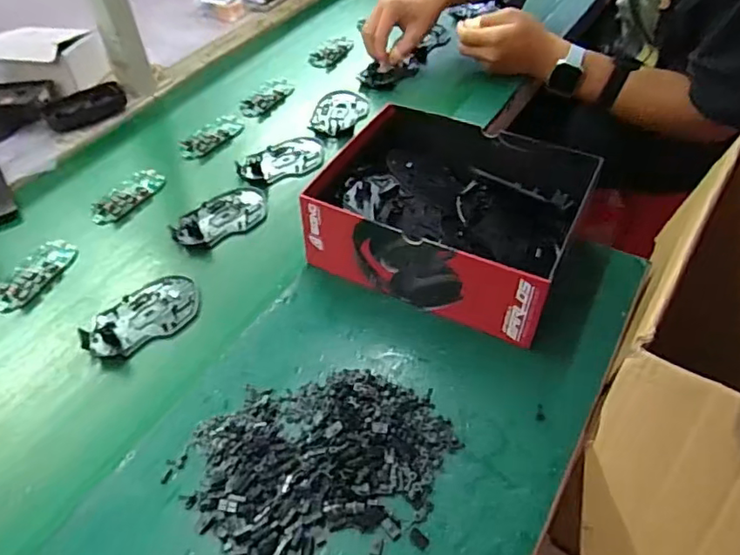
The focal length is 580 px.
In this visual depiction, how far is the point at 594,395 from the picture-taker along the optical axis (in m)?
0.488

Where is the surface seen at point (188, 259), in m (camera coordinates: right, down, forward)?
(-0.196, -0.019, 0.619)

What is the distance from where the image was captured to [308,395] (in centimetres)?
48.8

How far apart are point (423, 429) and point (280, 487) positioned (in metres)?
0.121

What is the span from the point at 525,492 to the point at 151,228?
47.9cm

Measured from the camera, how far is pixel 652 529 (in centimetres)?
44.5

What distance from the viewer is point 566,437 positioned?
457 mm

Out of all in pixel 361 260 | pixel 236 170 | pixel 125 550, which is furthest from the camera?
pixel 236 170

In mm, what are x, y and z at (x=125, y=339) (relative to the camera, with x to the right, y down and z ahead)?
(-232, 59, 542)

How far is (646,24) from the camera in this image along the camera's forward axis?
886 mm

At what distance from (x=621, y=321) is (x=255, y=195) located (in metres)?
0.424

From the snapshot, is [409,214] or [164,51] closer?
[409,214]

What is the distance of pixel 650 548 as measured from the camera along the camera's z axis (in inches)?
17.46

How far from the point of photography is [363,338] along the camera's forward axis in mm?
529

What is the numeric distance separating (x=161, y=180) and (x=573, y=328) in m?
0.510

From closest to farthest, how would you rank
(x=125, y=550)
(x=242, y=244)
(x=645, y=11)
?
1. (x=125, y=550)
2. (x=242, y=244)
3. (x=645, y=11)

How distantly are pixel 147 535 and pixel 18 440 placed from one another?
0.506 ft

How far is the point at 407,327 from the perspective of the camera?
1.782 ft

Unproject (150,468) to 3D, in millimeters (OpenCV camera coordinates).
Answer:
(-173, 150, 448)

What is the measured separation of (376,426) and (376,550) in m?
0.091

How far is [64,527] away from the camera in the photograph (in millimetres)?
420

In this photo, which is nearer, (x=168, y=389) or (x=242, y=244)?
(x=168, y=389)

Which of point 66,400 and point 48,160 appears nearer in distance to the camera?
point 66,400
